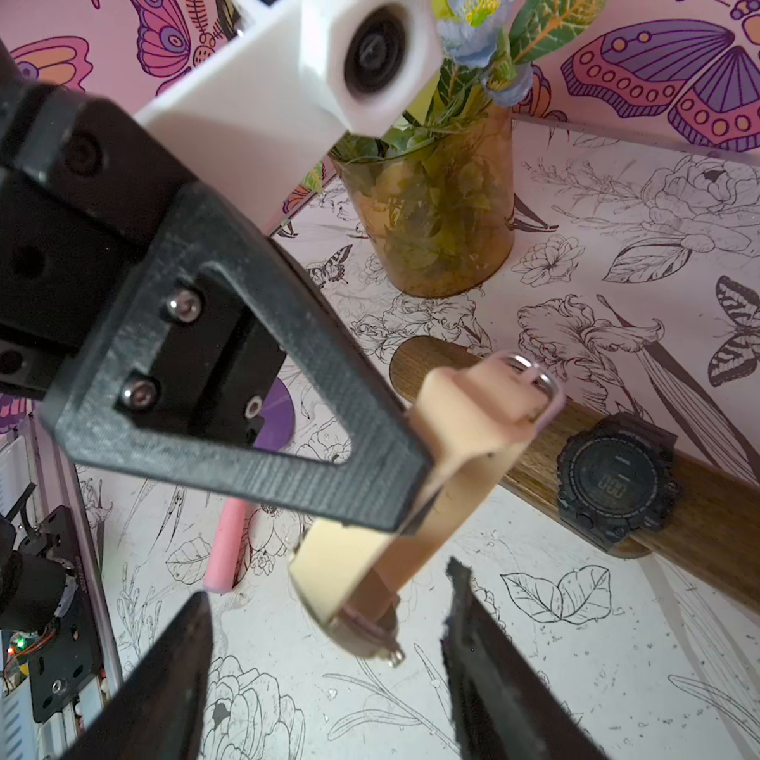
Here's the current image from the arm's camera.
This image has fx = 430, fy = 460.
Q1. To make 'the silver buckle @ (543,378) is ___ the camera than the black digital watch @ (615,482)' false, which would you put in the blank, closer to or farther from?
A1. farther from

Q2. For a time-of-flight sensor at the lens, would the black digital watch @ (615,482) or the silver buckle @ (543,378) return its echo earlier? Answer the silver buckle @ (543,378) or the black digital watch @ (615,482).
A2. the silver buckle

